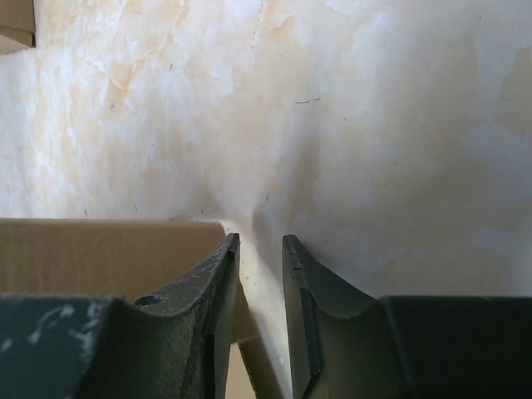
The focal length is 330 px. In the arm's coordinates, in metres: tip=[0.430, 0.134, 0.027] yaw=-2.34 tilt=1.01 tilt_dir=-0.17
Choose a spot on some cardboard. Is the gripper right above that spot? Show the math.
Cardboard: pixel (17, 16)
Where the gripper would land: (277, 241)
Error right in the image ~ -0.335 m
Error up in the image ~ 0.195 m
Image right, in the arm's axes = (cos(yaw), sin(yaw)) = (cos(-2.34), sin(-2.34)) = (-0.696, -0.718)
Image up, in the arm's axes = (-sin(yaw), cos(yaw)) = (0.718, -0.696)
Move = error right * image right + error up * image up = -0.335 * (-0.696, -0.718) + 0.195 * (0.718, -0.696) = (0.373, 0.105) m
Target = tip + move = (0.430, 0.134) + (0.373, 0.105) = (0.803, 0.239) m
Length of the move = sqrt(0.373**2 + 0.105**2) = 0.387 m
Lined up (within 0.02 m)? 0.387 >= 0.02, so no
